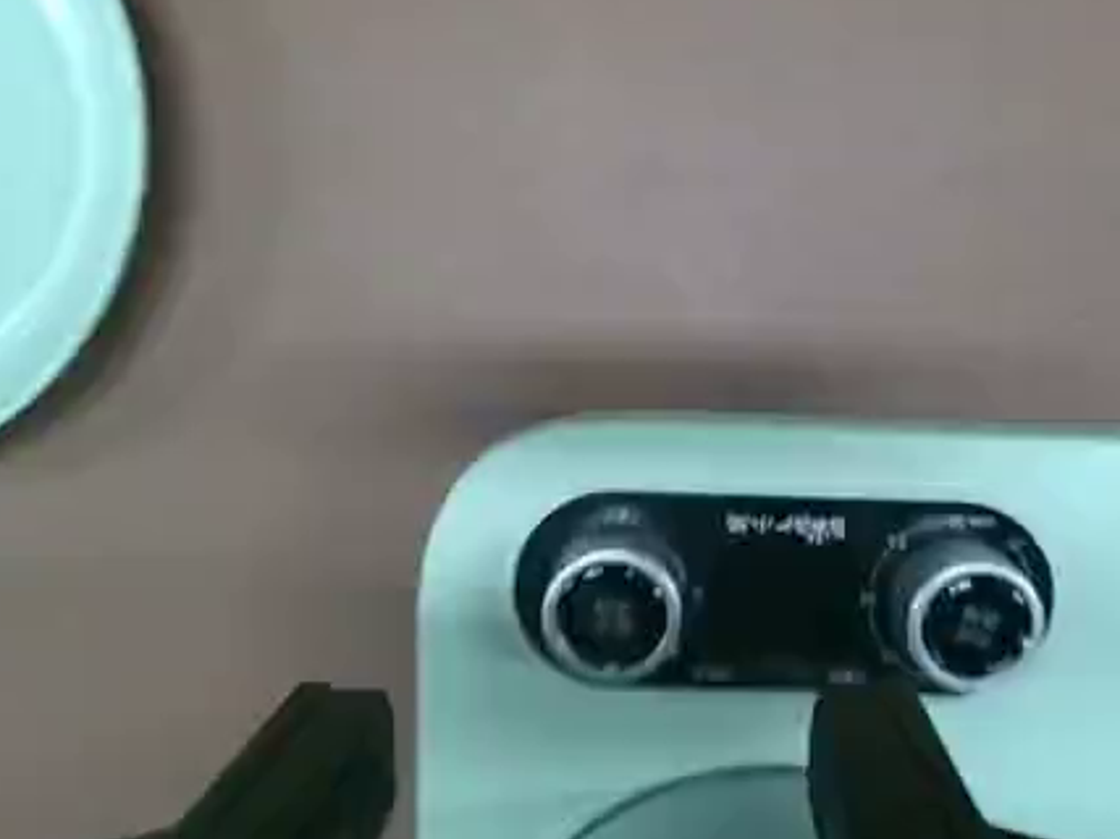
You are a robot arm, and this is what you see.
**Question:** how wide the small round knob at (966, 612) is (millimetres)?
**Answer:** Looks like 34 millimetres.

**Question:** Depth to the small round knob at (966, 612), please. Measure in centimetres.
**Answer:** About 23.4 centimetres.

